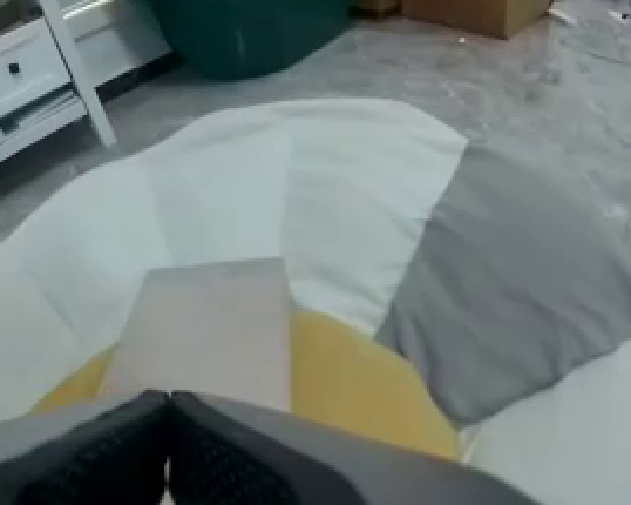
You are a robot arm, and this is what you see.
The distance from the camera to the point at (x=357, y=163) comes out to 477 mm.
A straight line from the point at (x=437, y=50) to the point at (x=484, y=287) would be 1373 mm long.
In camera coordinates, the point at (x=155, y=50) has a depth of 1361 mm.
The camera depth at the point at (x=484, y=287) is 353 mm.
